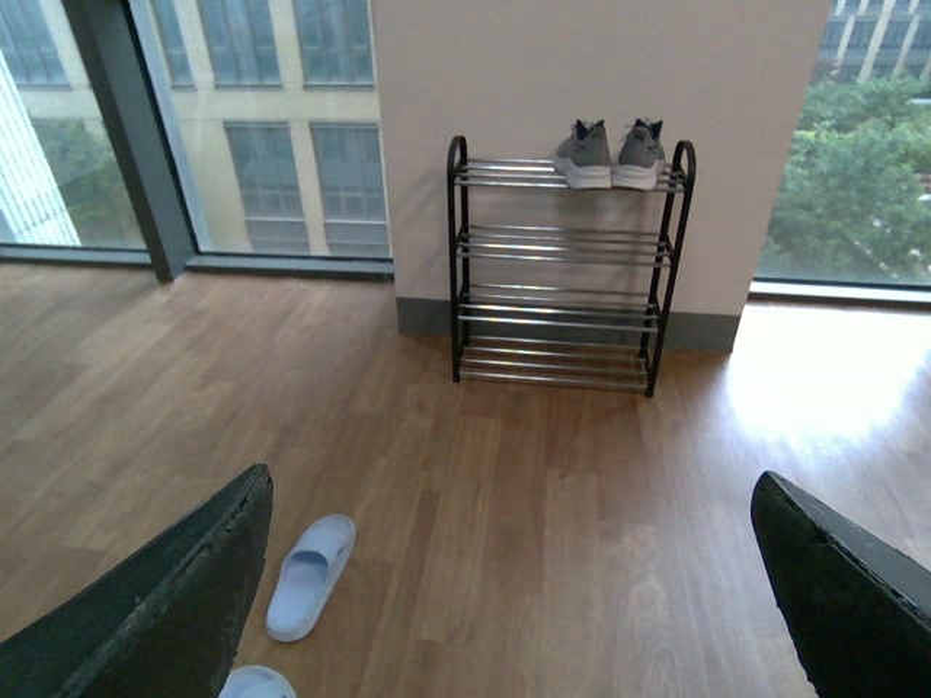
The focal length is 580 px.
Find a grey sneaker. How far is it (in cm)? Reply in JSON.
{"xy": [584, 159], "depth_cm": 119.6}
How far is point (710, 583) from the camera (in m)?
0.943
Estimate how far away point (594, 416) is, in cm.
129.8
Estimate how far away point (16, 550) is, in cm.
100.1
